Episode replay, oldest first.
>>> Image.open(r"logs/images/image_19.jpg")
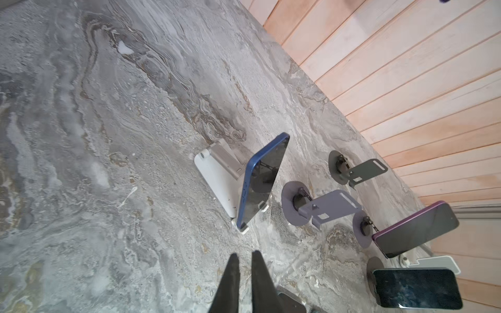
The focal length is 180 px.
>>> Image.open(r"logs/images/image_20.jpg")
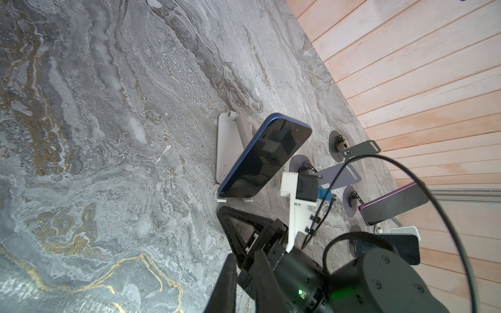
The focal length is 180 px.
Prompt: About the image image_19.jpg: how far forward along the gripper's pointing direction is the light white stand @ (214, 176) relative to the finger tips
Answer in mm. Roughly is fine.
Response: 175 mm

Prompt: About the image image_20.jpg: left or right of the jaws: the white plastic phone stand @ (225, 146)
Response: left

